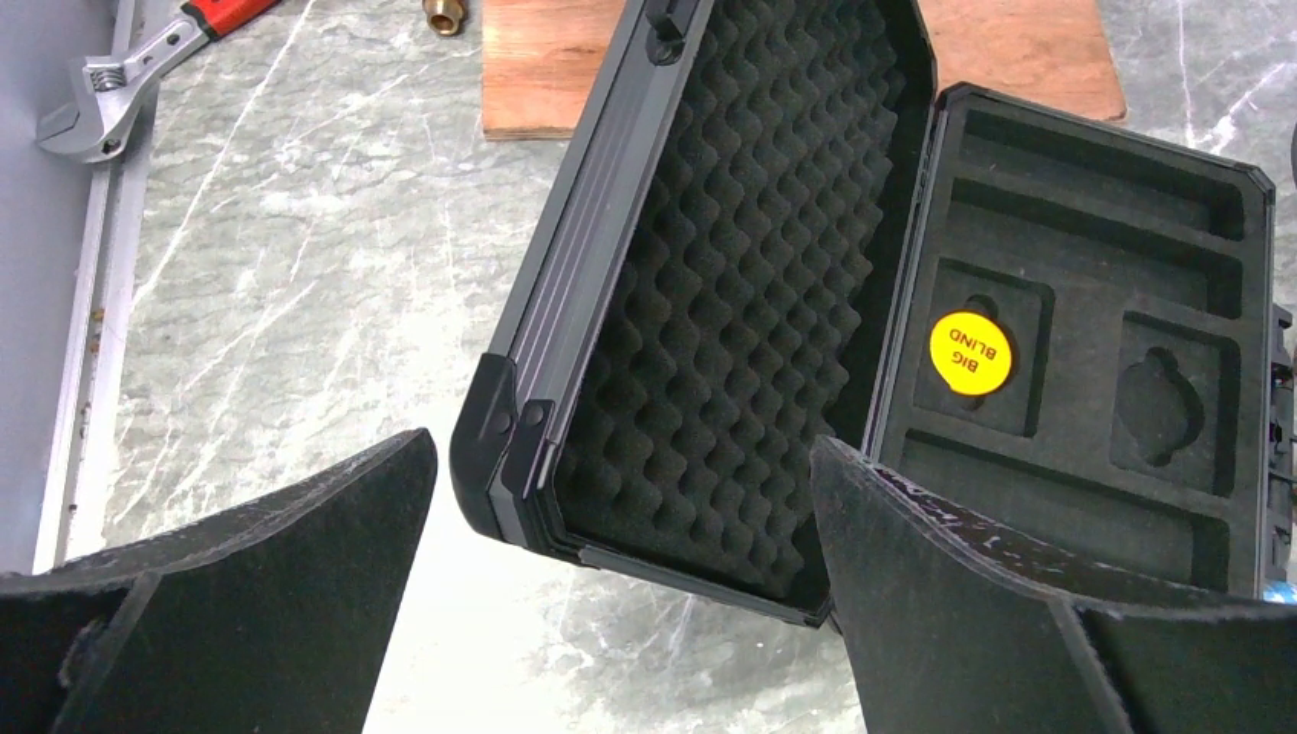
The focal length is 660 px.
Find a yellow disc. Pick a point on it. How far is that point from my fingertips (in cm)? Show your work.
Where the fingertips would meet: pixel (619, 449), depth ≈ 14.9 cm
Yellow disc: pixel (970, 352), depth ≈ 37.3 cm
Ahead = object depth - fingertip depth = 37.3 - 14.9 = 22.4 cm
Right of the fingertips ≈ 19.0 cm
Down from the fingertips ≈ -2.8 cm
Total distance = √(ahead² + right² + down²) = √(22.4² + 19.0² + (-2.8)²) = 29.5 cm
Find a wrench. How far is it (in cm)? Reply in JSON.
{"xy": [83, 130], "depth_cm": 40.8}
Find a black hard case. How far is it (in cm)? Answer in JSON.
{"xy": [525, 390], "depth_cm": 18.0}
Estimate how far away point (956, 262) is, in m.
0.371
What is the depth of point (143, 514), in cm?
35.8
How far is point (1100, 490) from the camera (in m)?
0.347
